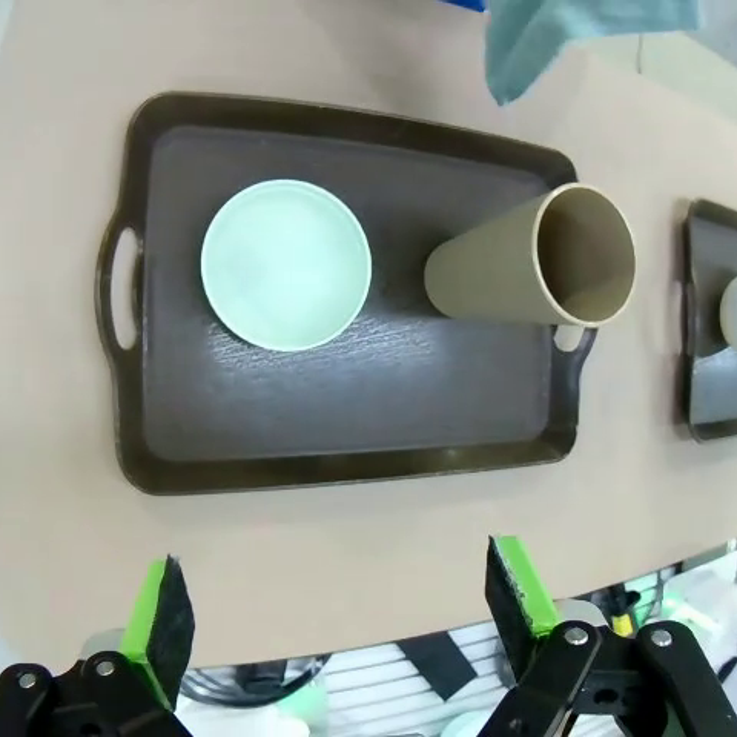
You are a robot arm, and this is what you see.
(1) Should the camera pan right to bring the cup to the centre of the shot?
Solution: yes
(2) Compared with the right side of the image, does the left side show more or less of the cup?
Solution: less
